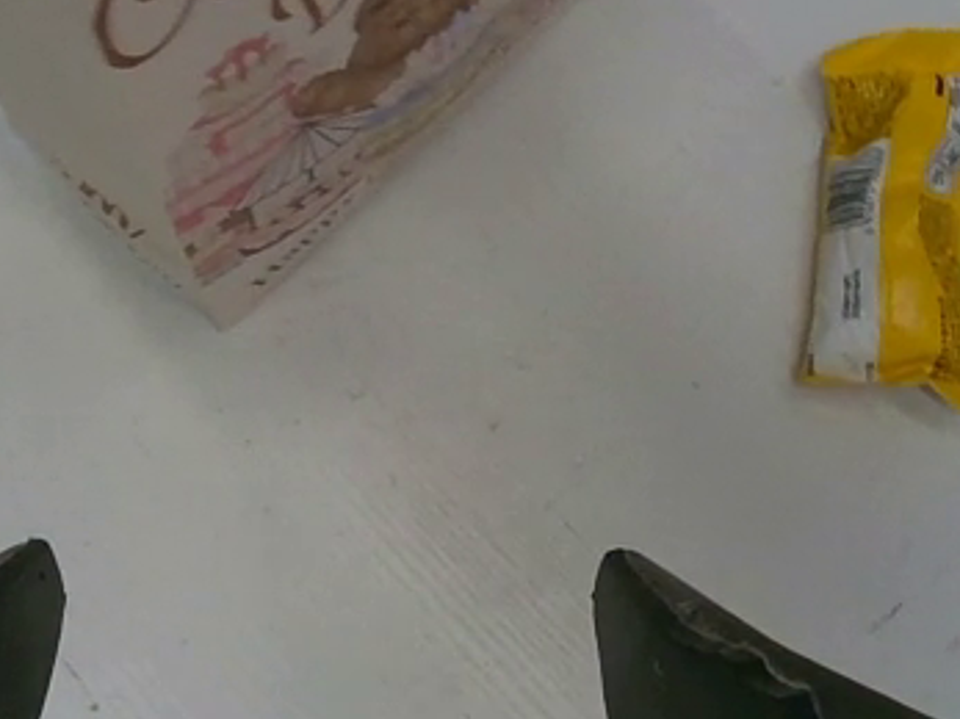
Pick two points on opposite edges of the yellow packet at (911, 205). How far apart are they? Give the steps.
Real size ≈ 12.0 cm
Edges: (906, 385), (917, 31)
Size in pixels = √((917 − 906)² + (385 − 31)²) = 354 px
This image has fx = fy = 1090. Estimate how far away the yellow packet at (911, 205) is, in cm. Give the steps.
Distance = focal length × real size ÷ size in pixels = 1090 × 12.0 ÷ 354 = 36.9 cm
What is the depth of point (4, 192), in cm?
37.5
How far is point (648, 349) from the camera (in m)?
0.364
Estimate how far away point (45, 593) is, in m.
0.143
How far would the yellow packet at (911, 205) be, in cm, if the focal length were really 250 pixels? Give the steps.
Distance = focal length × real size ÷ size in pixels = 250 × 12.0 ÷ 354 = 8.5 cm
